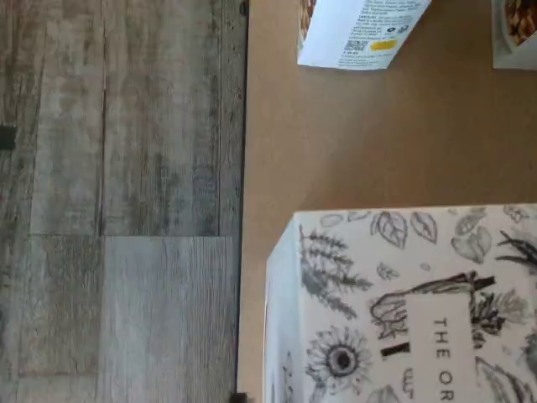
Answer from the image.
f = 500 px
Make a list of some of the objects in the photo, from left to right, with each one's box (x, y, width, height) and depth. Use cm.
1. white floral box: [263, 205, 274, 198]; 11.8 cm
2. white food carton: [298, 0, 132, 71]; 27.7 cm
3. white food carton: [493, 0, 44, 70]; 30.6 cm

